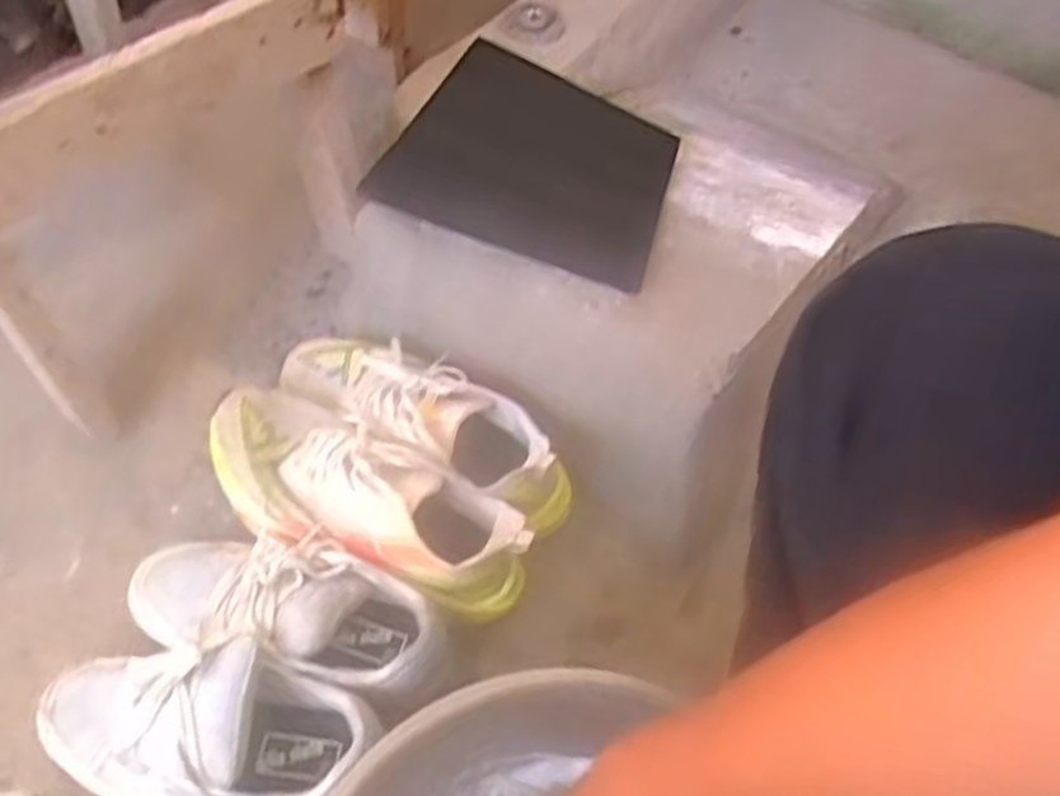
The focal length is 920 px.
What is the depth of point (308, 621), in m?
0.675
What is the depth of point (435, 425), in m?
0.773
